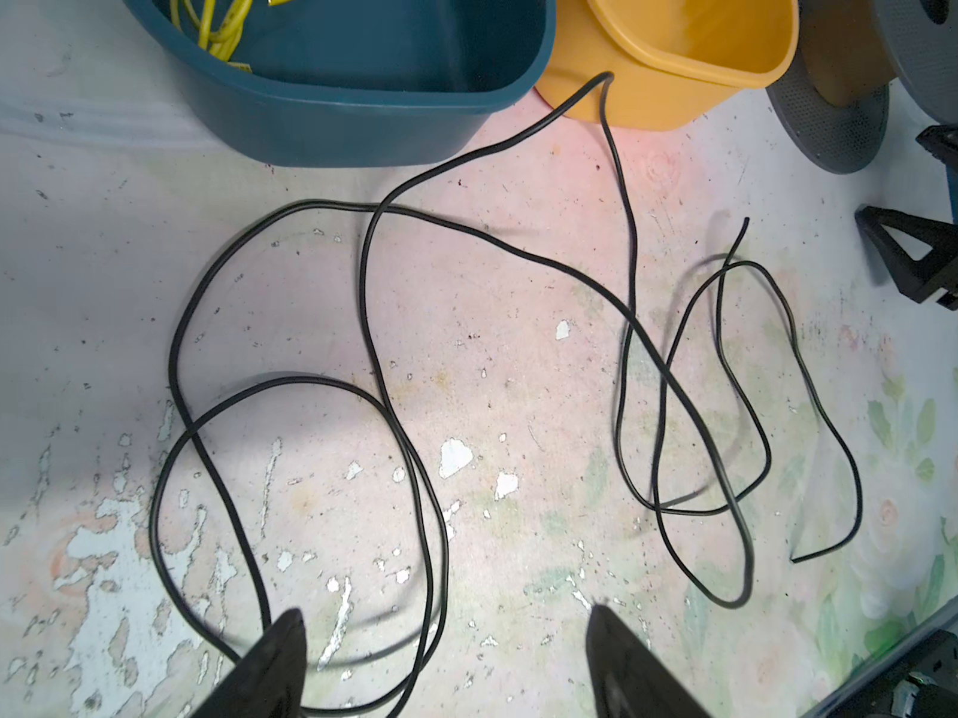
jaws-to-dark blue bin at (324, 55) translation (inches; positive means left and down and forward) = [2.2, -5.4, 7.3]
